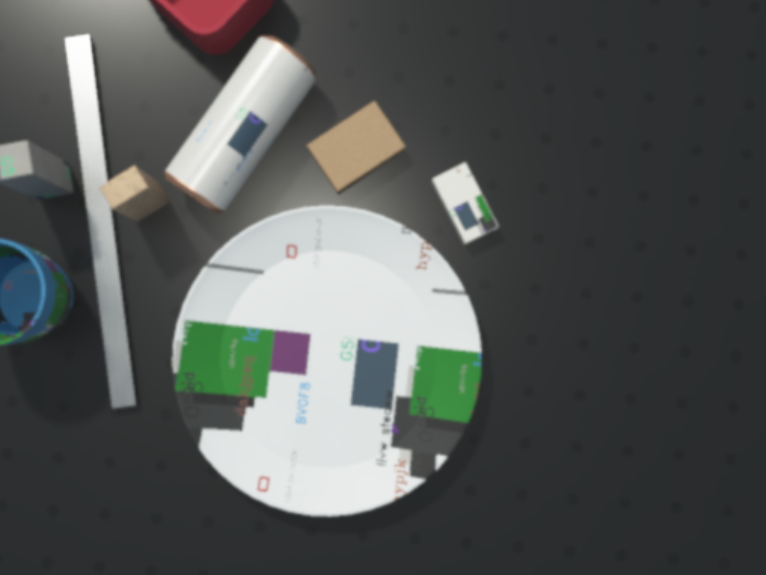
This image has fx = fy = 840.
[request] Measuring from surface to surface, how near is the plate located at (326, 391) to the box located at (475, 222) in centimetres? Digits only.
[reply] 2.4
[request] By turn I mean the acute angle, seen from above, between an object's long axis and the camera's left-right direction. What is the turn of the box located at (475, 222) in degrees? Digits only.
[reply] 63
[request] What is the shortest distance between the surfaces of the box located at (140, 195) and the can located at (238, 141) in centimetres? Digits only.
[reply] 1.0
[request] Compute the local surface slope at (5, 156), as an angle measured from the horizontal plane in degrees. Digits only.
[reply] 0
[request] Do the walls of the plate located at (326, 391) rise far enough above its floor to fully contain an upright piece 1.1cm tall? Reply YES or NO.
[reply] YES
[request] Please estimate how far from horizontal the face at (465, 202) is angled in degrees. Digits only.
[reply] 0
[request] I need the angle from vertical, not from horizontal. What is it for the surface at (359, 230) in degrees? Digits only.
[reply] 63
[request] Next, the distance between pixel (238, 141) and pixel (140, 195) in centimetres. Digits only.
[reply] 8.2
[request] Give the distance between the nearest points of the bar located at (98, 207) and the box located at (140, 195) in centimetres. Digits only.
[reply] 1.0
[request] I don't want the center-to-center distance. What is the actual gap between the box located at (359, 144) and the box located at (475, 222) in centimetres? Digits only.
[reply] 3.3
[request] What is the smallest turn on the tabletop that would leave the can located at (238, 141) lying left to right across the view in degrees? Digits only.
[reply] 56
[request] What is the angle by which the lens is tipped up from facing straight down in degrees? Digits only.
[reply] 3
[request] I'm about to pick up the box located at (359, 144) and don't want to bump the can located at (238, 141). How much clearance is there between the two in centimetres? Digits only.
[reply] 2.3
